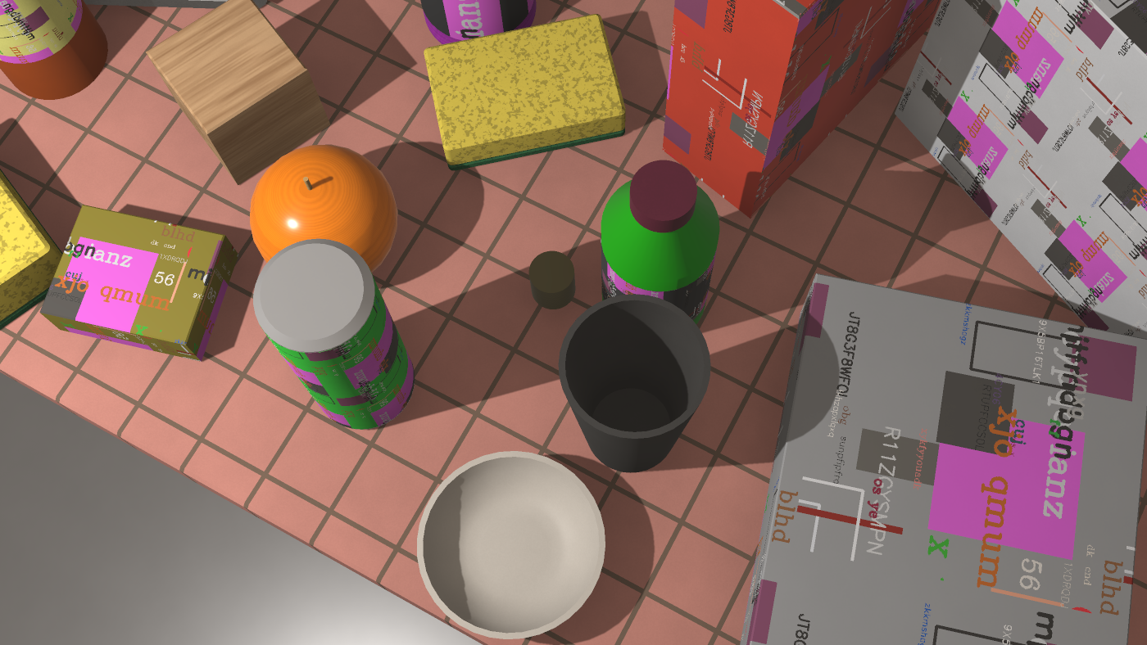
What depth does the camera see the sponge at <525, 92> at? I need it in mm. No need to be exact.
717 mm
What depth does the camera see point <444, 633> at? I need it in mm. No need to be exact.
1474 mm
What depth does the camera see the bottle at <660, 238> at? I need it in mm. No need to be exact.
594 mm
What depth does the camera see the block at <240, 87> at? I need it in mm. No need to be exact.
683 mm
What depth does the camera see point <124, 615> at? I need it in mm. No need to be exact.
1489 mm
What depth does the camera see point <277, 501> at? I need it in mm. No need to be exact.
671 mm
What's the range from the camera to the box at <140, 282>? I need it in mm. No need to be exact.
683 mm
